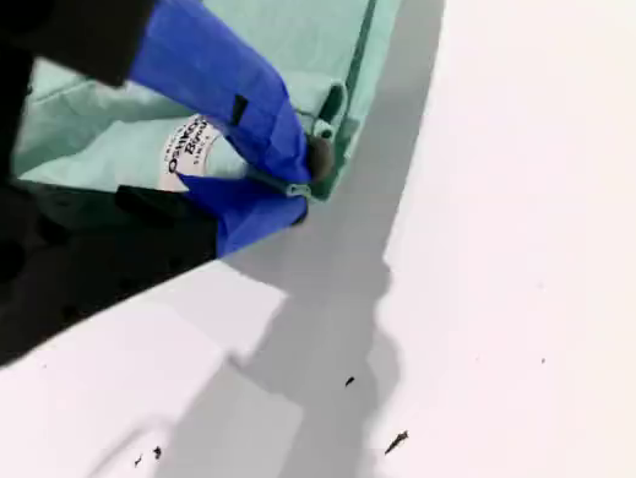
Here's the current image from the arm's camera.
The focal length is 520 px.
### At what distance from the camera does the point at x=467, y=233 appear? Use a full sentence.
By my estimate, the point at x=467, y=233 is 13.2 centimeters from the camera.

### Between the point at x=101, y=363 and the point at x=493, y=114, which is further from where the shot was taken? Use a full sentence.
Of the two, the point at x=493, y=114 and the point at x=101, y=363, the farther is the point at x=101, y=363.

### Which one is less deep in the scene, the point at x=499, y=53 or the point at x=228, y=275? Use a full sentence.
Of the point at x=499, y=53 and the point at x=228, y=275, the lower depth value goes to the point at x=499, y=53.

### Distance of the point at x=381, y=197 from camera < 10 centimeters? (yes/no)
No

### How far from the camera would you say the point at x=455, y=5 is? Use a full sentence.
The distance from the camera to the point at x=455, y=5 is 15.0 centimeters.

